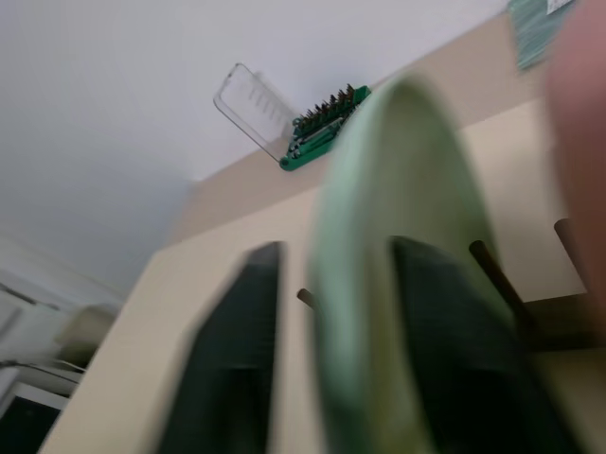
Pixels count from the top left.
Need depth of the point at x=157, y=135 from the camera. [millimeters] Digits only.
805
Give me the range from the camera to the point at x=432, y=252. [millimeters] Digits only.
80
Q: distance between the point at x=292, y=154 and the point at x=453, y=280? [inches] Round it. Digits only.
22
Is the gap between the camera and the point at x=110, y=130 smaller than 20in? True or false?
False
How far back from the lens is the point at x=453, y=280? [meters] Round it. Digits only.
0.07
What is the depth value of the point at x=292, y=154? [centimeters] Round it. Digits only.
61
